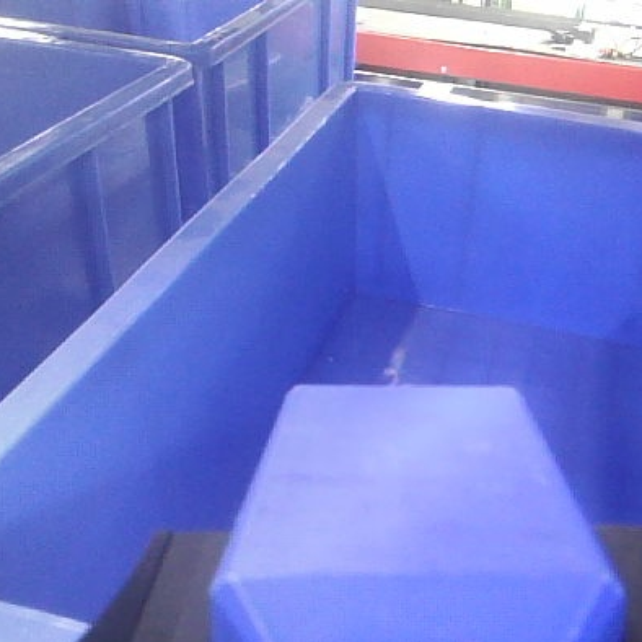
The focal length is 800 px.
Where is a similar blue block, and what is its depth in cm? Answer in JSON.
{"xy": [403, 507], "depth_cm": 8.7}
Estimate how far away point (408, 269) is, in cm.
62.8
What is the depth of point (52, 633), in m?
0.209
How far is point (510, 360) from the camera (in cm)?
59.1
